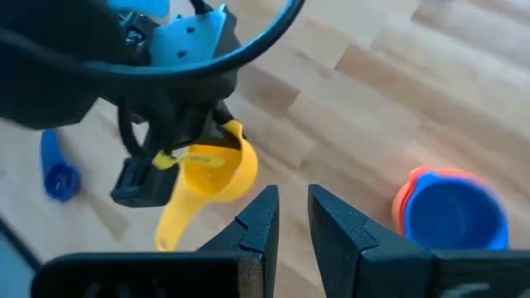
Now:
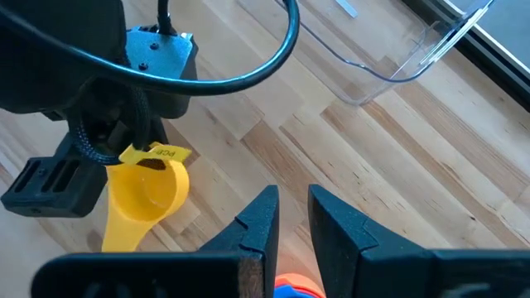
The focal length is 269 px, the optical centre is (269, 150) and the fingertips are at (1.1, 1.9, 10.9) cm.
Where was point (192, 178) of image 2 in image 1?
[298, 116]
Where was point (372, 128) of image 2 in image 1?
[473, 17]
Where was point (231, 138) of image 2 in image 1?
[326, 69]
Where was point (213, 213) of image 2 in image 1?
[326, 141]
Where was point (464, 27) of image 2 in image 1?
out of view
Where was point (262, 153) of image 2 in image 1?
[359, 73]
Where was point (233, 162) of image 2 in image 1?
[333, 90]
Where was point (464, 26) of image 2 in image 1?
out of view
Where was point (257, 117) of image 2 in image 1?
[346, 43]
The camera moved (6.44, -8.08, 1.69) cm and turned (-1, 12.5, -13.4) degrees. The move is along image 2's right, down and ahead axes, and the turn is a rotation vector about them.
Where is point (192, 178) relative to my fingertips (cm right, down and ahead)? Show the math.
In image 1: (298, 116)
Lens distortion: small
With the camera's turn undone = (298, 116) rotated by (1, -12.5, 13.4) degrees = (247, 112)
Shift in y = 112 - 178 = -66 px
Pixels from centre = 112 - 150 = -38 px
Depth = (focal length * move down - pixels from centre * move ahead) / shift = (269 * (-8.08) - (-38) * 1.69) / (-66) = (-2173.52 - (-64.22)) / (-66) = -2109.3 / (-66) = 32.0 cm
Right of the camera = (x - centre x) * depth / focal length = (192 - 269) * 32.0 / 269 = -9.2 cm
Down from the camera = (y - centre y) * depth / focal length = (178 - 150) * 32.0 / 269 = 3.3 cm
Offset = (right, down, depth) - fingertips = (-9.2, 3.3, 32.0) - (1.1, 1.9, 10.9) = (-10.3, 1.4, 21.1) cm
Between the fingers? no
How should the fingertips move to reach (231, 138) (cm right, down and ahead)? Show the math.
In image 1: (326, 69)
Lens distortion: small
With the camera's turn undone = (326, 69) rotated by (1, -12.5, 13.4) degrees = (284, 75)
Shift in y = 75 - 138 = -63 px
Pixels from centre = 75 - 150 = -75 px
Depth = (focal length * move down - pixels from centre * move ahead) / shift = (269 * (-8.08) - (-75) * 1.69) / (-63) = (-2173.52 - (-126.75)) / (-63) = -2046.77 / (-63) = 32.5 cm
Right of the camera = (x - centre x) * depth / focal length = (231 - 269) * 32.5 / 269 = -4.6 cm
Down from the camera = (y - centre y) * depth / focal length = (138 - 150) * 32.5 / 269 = -1.4 cm
Offset = (right, down, depth) - fingertips = (-4.6, -1.4, 32.5) - (1.1, 1.9, 10.9) = (-5.7, -3.3, 21.6) cm
Between the fingers? no
